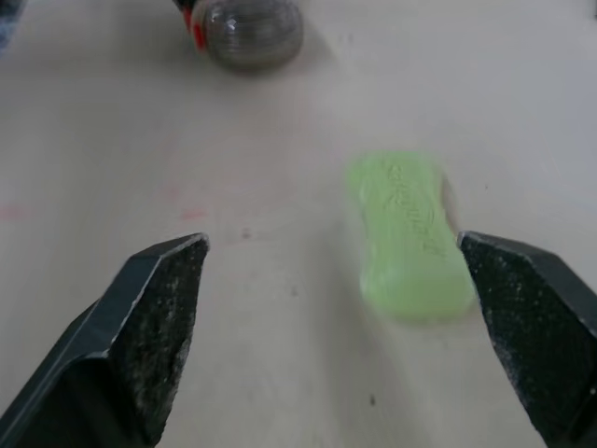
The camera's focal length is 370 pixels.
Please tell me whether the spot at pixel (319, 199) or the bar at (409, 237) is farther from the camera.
The spot at pixel (319, 199), I'd say.

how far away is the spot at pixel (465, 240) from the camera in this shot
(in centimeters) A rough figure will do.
I'd say 10 cm.

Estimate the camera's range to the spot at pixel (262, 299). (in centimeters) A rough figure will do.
It's 15 cm away.

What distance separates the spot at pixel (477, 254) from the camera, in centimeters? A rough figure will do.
The spot at pixel (477, 254) sits about 9 cm away.

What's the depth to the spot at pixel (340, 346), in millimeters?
Roughly 141 mm.

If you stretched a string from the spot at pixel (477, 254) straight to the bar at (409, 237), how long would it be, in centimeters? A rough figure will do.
My estimate is 7 cm.

